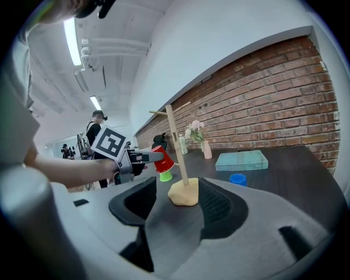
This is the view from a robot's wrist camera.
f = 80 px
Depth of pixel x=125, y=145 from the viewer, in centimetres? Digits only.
17.7
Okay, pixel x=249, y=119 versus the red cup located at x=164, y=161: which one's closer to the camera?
red cup located at x=164, y=161
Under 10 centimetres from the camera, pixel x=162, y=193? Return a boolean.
False
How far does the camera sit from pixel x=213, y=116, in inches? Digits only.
28.1
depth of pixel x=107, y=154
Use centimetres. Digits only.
14.0
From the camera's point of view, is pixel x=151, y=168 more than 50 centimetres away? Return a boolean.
True
